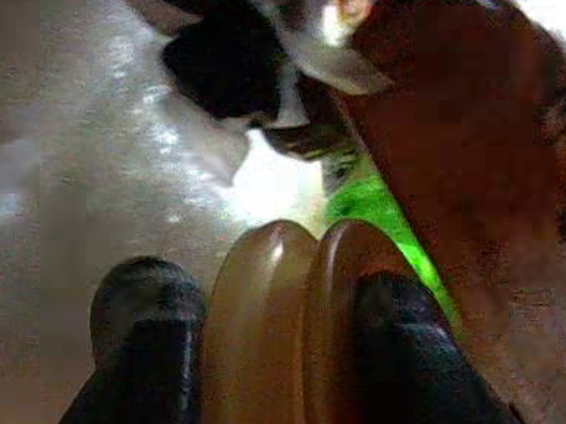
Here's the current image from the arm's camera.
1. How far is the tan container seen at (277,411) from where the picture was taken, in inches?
about 2.8 inches
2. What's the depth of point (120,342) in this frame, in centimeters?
about 7.4 centimeters
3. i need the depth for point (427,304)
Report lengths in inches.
about 3.4 inches
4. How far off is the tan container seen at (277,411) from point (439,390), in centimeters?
about 1.9 centimeters
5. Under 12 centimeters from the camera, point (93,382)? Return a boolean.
true
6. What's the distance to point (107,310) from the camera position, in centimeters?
about 9.1 centimeters
